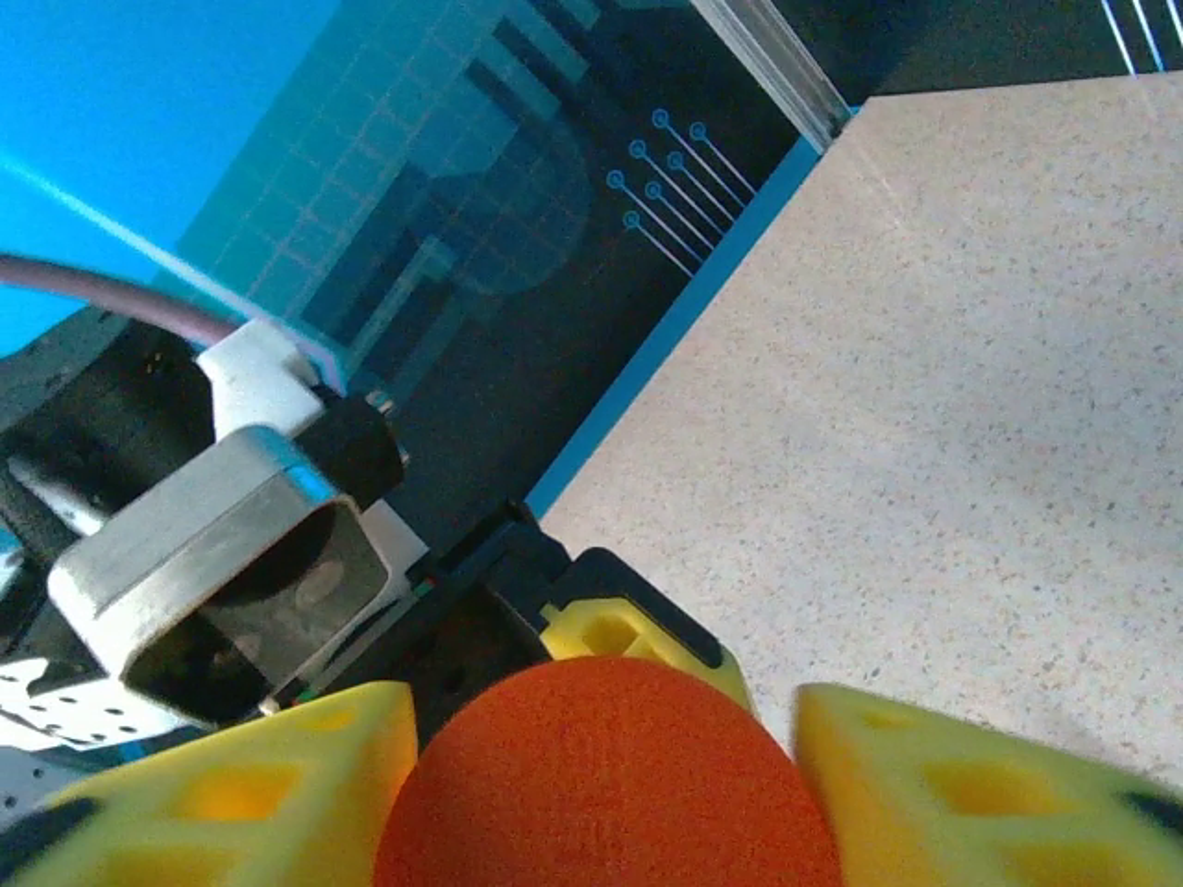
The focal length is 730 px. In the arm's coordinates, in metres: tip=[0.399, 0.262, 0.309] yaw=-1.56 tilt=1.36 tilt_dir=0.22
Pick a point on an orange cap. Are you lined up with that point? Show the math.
Orange cap: at (601, 758)
Spot straight below the gripper: (604, 719)
Error right in the image ≈ 0.009 m
Error up in the image ≈ -0.011 m
Image right, in the arm's axes = (cos(yaw), sin(yaw)) = (cos(-1.56), sin(-1.56)) = (0.011, -1.000)
Image up, in the arm's axes = (-sin(yaw), cos(yaw)) = (1.000, 0.011)
Move = error right × image right + error up × image up = 0.009 × (0.011, -1.000) + (-0.011) × (1.000, 0.011) = (-0.011, -0.009) m
Target = tip + move = (0.399, 0.262) + (-0.011, -0.009) = (0.388, 0.253) m
Length of the move = √((-0.011)² + (-0.009)²) = 0.014 m
Lined up (within 0.02 m)? 0.014 < 0.02, so yes
